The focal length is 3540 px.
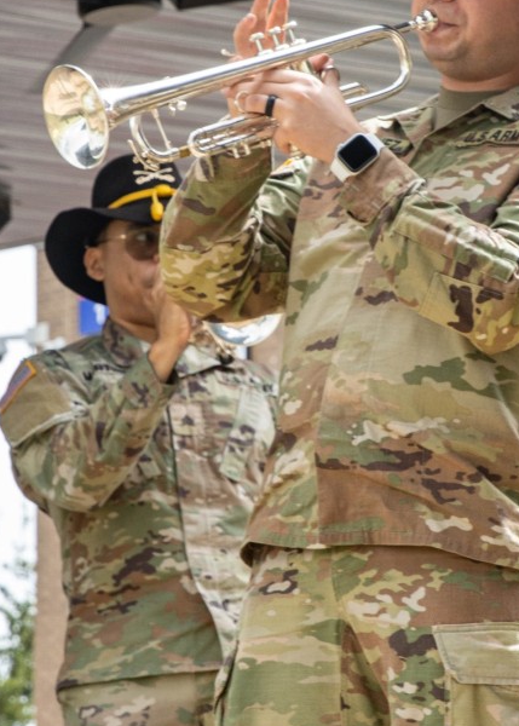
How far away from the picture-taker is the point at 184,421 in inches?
341

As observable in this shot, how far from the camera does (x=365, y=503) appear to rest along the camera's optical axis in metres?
5.58

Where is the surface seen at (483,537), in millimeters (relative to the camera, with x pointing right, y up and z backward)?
(346, -270, -5471)

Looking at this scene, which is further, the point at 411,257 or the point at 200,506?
the point at 200,506

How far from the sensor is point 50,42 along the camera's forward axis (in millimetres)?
11824

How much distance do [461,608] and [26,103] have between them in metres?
7.38

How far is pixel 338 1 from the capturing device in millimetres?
10973

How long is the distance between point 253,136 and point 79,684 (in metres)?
2.64

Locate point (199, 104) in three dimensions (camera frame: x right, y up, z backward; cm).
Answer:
(-21, 91, -1247)

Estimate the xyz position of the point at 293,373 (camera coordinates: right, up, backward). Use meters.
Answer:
(0.06, -0.02, -5.92)

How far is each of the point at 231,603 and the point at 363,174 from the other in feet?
9.84

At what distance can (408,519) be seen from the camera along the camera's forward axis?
5.52 m

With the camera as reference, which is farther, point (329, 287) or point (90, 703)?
point (90, 703)

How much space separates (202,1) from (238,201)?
4.95 metres

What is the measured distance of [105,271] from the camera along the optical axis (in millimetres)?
9070

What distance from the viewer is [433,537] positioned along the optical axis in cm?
548

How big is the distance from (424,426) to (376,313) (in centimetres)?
27

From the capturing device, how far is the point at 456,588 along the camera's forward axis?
5.47 m

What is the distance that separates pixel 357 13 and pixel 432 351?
5681 millimetres

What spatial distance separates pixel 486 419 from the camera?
5.57 metres
